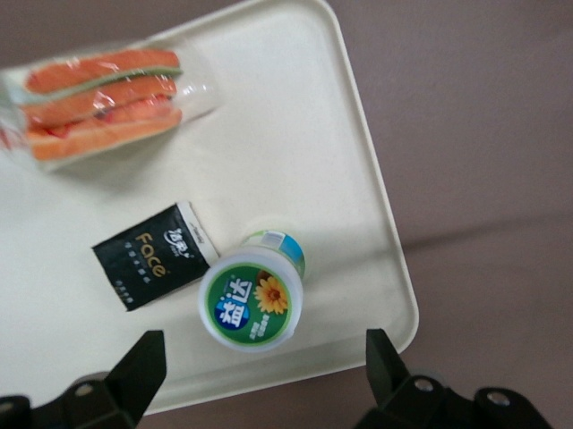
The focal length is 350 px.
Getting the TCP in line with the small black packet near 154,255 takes 0.08 metres to the left and 0.01 metres up.
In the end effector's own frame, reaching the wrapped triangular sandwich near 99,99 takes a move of 0.09 metres to the left, 0.11 metres up and 0.04 metres forward.
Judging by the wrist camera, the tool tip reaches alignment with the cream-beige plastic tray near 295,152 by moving up.
